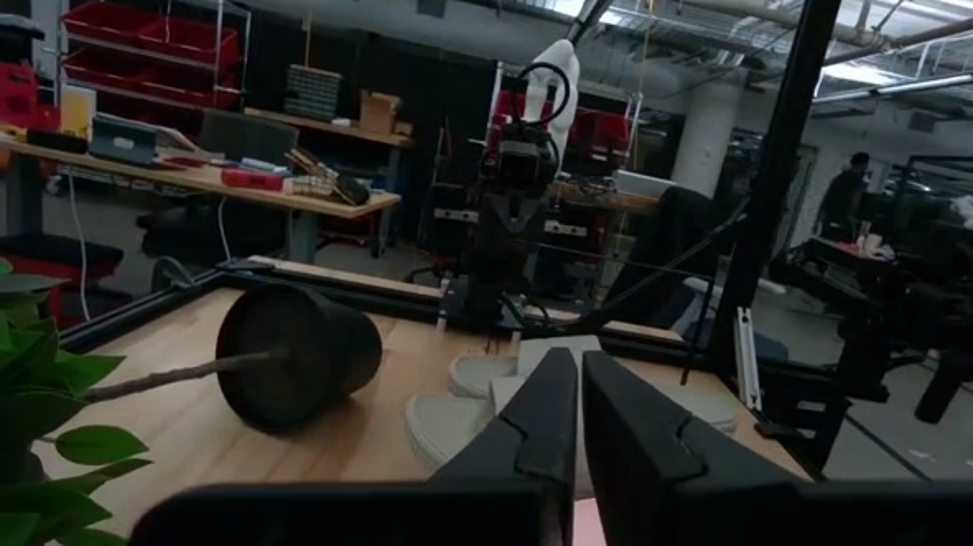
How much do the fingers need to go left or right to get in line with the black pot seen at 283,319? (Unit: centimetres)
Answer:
Around 22.0 cm left.
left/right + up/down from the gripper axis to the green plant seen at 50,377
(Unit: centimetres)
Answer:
Move 20.0 cm left and 4.9 cm down.
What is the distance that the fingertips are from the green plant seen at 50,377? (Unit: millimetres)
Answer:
It measures 223 mm.
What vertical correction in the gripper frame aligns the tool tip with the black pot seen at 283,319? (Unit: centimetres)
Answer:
You'd move 12.4 cm down.
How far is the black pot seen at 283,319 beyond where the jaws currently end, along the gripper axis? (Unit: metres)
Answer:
About 0.315 m, forward only.
